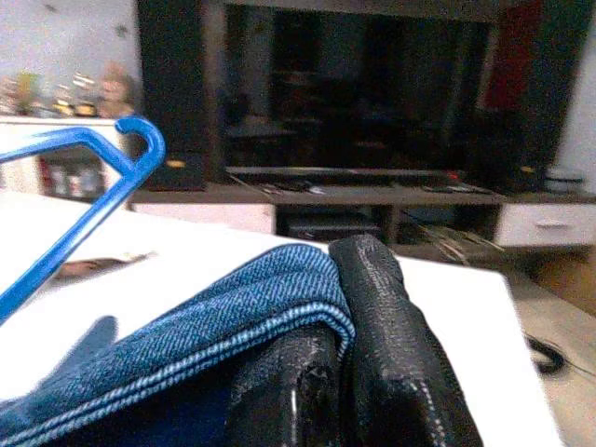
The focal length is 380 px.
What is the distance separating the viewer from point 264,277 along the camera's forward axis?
0.250 ft

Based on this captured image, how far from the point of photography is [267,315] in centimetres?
6.6

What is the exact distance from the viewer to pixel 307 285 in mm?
70

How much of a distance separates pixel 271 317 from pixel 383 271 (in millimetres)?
29

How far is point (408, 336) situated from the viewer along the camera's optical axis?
0.06 m

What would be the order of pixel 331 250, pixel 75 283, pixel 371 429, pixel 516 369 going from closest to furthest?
pixel 371 429, pixel 331 250, pixel 516 369, pixel 75 283

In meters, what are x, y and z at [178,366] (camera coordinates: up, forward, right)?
(-0.026, 0.067, -0.021)

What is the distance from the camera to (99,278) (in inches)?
21.68

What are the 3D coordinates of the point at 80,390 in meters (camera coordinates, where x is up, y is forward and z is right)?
(-0.032, 0.071, -0.041)

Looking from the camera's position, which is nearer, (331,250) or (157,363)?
(157,363)

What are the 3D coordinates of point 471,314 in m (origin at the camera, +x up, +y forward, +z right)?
(-0.123, 0.485, 0.226)

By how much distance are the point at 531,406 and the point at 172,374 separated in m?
0.39

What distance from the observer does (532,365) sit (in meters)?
0.40

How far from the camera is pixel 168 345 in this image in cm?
6.9

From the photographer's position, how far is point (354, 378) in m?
0.06

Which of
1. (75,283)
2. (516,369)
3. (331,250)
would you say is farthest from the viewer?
(75,283)

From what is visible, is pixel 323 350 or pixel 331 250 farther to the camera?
pixel 331 250

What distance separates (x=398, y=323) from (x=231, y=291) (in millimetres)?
33

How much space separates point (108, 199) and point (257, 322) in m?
0.13

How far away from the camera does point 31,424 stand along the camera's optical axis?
0.244ft

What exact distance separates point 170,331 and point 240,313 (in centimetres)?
1.5
